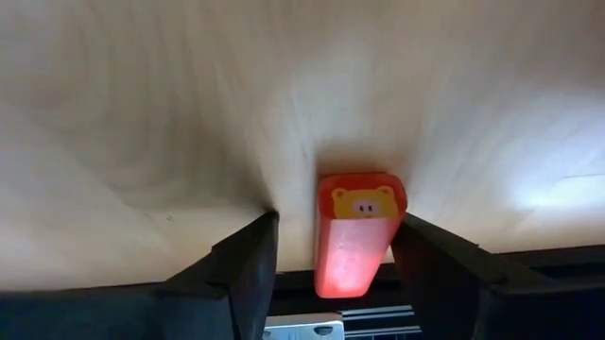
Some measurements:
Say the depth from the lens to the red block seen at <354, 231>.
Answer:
0.087 metres.
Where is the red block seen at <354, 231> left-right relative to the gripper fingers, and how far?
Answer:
0.004 metres right.
